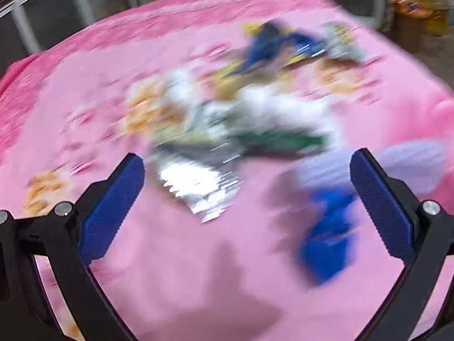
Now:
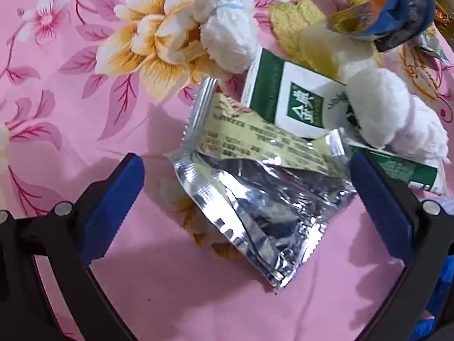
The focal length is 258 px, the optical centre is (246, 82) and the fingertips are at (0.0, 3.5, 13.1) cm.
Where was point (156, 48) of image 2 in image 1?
[148, 117]
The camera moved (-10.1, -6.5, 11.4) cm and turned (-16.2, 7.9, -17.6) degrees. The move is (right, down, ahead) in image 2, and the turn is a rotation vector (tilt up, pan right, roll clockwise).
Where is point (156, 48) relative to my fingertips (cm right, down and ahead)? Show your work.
Same point in image 1: (148, 117)
Lens distortion: too large to triangulate
Depth ~ 18.5 cm
Right of the camera ~ -6.8 cm
Down from the camera ~ -2.5 cm
Offset = (right, down, depth) - fingertips = (-6.8, -2.5, 18.5) - (0.0, 3.5, 13.1) = (-6.8, -6.0, 5.4) cm
If I closed now, would that point be between the fingertips? no
